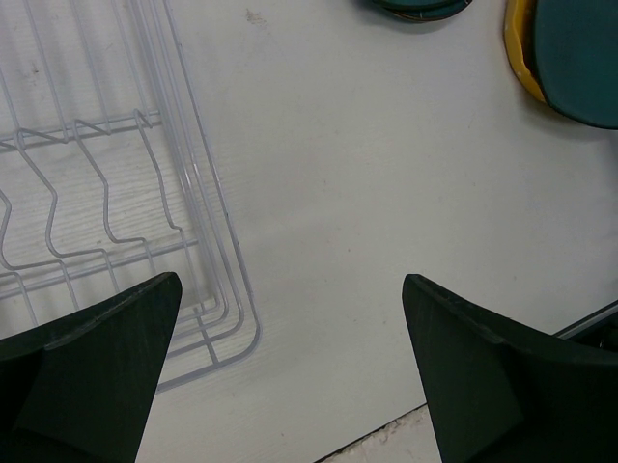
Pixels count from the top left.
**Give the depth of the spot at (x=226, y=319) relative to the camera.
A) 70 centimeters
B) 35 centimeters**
B)

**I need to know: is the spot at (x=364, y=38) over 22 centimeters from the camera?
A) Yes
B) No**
A)

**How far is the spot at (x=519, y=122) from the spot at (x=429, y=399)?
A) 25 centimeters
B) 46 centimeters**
B)

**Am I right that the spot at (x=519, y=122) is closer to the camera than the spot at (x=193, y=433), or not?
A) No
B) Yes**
A)

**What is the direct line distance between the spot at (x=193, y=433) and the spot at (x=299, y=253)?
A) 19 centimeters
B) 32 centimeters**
A)

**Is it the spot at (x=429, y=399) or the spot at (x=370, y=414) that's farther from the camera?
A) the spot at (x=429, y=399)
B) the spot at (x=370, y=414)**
B)

